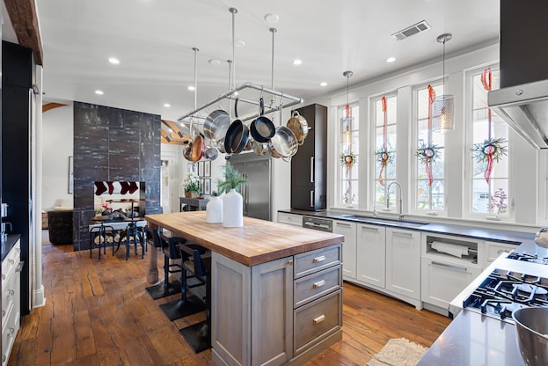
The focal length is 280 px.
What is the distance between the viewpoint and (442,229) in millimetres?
2886

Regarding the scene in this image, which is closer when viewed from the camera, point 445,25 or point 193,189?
point 445,25

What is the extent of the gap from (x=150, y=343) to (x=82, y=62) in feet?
11.5

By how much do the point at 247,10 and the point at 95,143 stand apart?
4.74 meters

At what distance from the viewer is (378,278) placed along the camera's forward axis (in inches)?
129

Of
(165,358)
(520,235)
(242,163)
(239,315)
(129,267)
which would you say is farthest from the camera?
(242,163)

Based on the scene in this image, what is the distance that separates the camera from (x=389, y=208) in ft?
12.8

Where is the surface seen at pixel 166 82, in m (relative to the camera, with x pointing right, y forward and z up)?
(-1.68, 4.31, 1.57)

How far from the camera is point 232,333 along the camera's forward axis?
6.12 ft

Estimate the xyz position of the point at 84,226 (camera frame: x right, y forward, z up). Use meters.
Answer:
(-3.82, 5.56, -0.88)

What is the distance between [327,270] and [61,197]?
27.8ft

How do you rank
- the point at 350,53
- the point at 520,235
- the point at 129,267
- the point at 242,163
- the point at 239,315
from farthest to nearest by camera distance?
the point at 242,163, the point at 129,267, the point at 350,53, the point at 520,235, the point at 239,315

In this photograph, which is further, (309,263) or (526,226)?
(526,226)

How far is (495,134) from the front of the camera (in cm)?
298

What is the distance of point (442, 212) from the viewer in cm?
339

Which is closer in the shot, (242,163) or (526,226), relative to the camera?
(526,226)

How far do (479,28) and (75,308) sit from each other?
5.05 metres

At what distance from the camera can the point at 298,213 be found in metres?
4.35

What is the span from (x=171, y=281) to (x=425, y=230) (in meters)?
3.16

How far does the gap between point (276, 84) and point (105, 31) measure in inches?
93.0

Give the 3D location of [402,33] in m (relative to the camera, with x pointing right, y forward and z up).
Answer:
(1.31, 2.79, 1.52)

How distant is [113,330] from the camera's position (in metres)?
2.53

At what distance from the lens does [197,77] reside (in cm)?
406
